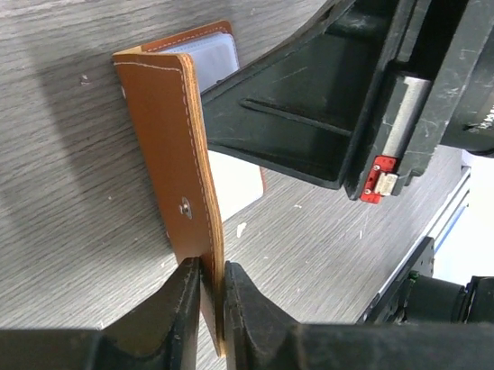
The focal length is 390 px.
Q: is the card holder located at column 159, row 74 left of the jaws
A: yep
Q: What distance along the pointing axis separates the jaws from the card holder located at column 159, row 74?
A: ~0.033 metres
